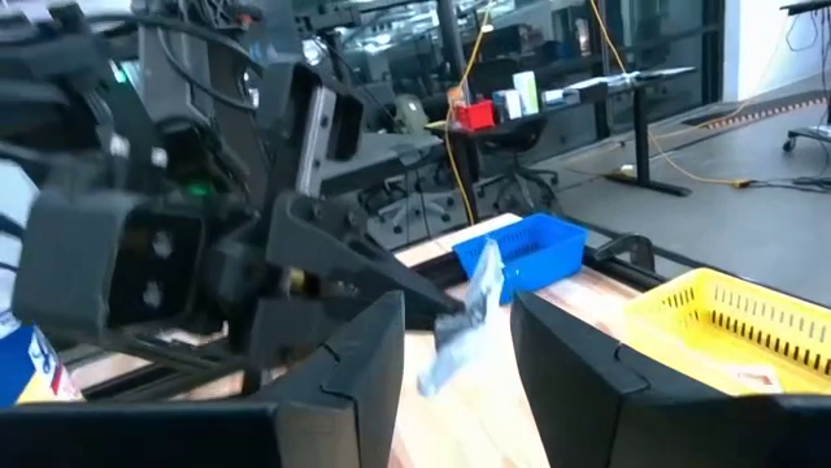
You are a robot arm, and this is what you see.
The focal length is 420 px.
How far forward must the end effector still travel before its fingertips draw even with the packet seen at column 479, row 302 (millimeters)? Number only. -> 33
In the left-right direction, how far is the packet seen at column 479, row 302 from the fingers (millimeters)? -> 9 right
